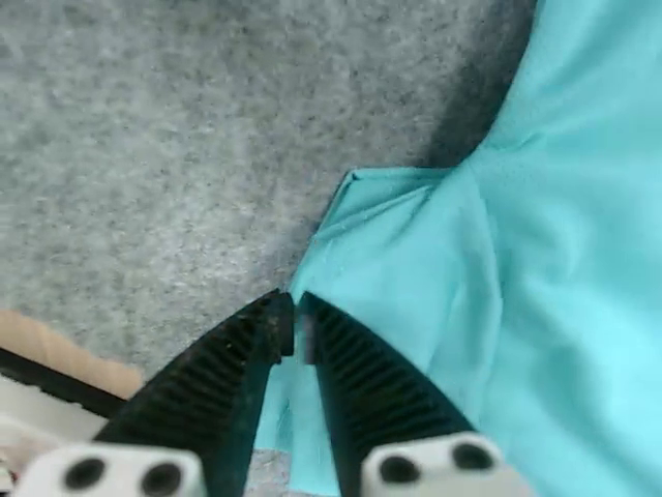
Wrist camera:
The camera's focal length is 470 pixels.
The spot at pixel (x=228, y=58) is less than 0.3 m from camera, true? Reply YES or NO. YES
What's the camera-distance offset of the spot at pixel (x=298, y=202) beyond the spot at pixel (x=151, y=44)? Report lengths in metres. Roughly 0.021 m
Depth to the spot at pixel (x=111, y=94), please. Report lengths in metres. Roughly 0.121 m
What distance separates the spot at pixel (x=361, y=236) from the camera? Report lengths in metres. Roughly 0.133 m
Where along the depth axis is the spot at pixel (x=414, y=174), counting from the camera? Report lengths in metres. Roughly 0.131 m
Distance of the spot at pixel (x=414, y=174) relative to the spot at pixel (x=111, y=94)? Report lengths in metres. Roughly 0.083 m
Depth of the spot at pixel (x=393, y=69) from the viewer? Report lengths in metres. Roughly 0.122 m
